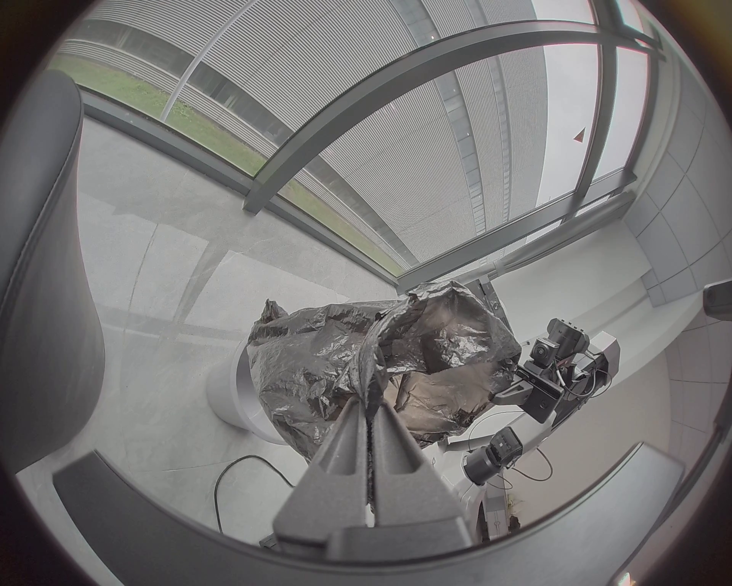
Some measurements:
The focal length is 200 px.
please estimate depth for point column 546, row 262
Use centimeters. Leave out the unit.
149.6
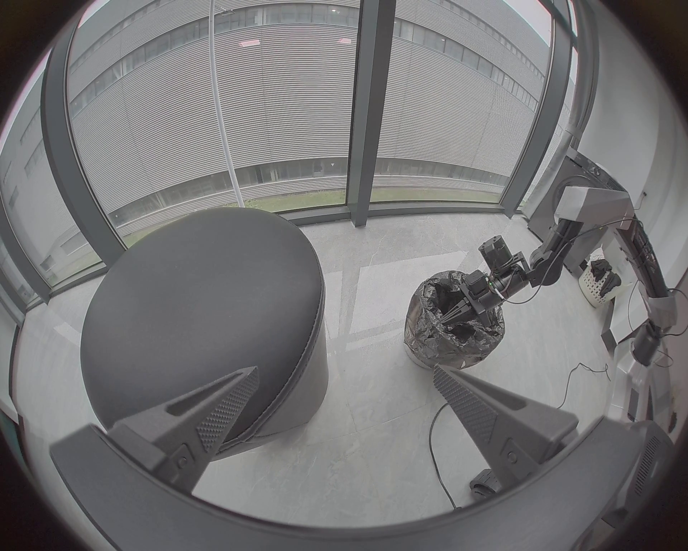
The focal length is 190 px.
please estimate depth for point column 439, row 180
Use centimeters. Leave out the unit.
103.8
